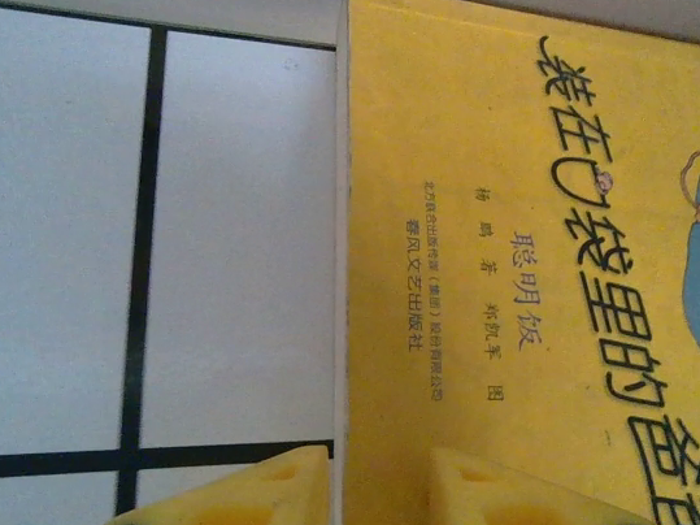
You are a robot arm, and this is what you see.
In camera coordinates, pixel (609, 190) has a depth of 12.1 cm.
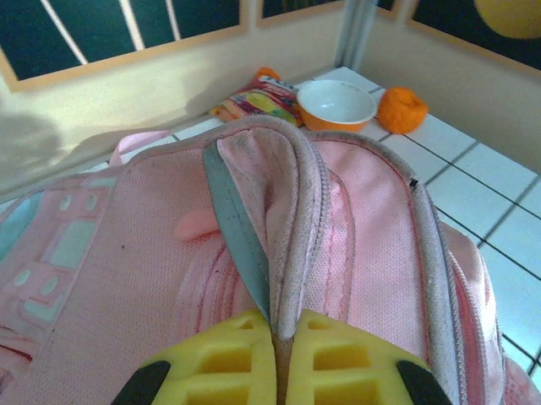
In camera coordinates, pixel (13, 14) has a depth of 32.9 cm.
